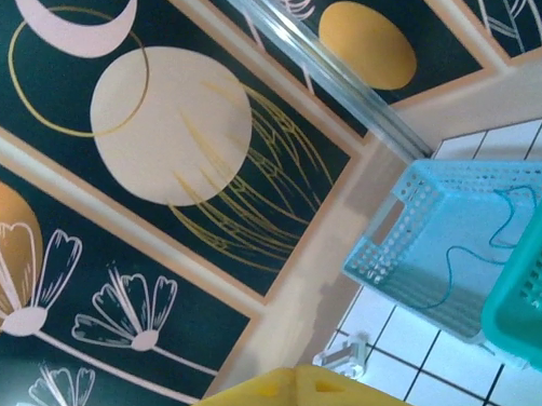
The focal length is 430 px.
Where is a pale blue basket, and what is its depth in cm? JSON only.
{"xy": [452, 205], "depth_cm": 65.0}
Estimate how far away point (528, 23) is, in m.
0.50
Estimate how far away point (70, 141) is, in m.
0.62
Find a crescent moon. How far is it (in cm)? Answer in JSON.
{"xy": [87, 41], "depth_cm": 62.4}
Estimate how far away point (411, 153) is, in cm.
83.7
